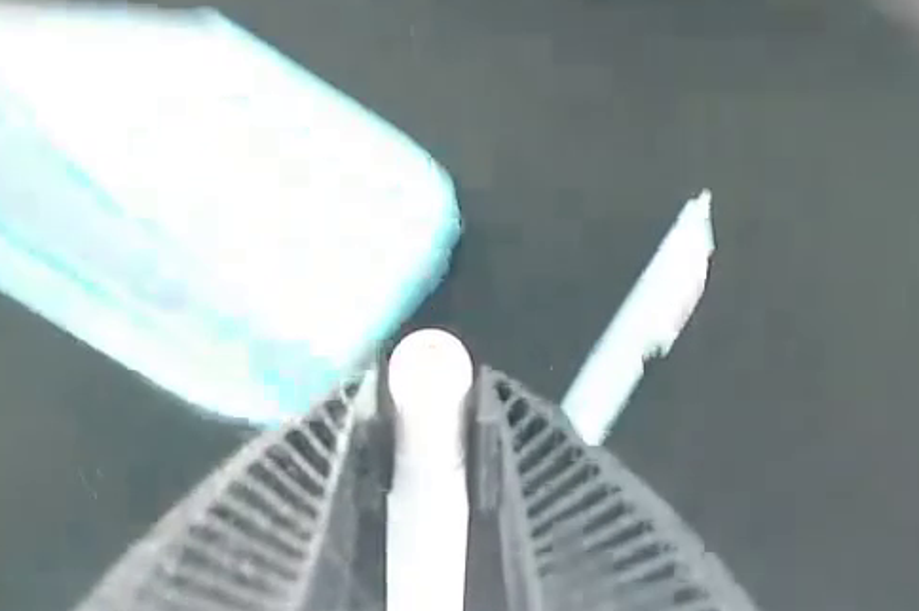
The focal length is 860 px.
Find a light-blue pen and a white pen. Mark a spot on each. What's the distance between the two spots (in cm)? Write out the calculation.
Light-blue pen: at (644, 321), depth ≈ 36.1 cm
White pen: at (426, 545), depth ≈ 13.1 cm
Gap in the image plane ≈ 7.9 cm
Depth gap = 36.1 − 13.1 = 23.0 cm
Distance = √(gap in the image plane² + depth gap²) = √(7.9² + 23.0²) = 24.3 cm
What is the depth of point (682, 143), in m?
0.395
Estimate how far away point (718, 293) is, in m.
0.371
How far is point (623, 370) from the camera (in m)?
0.352
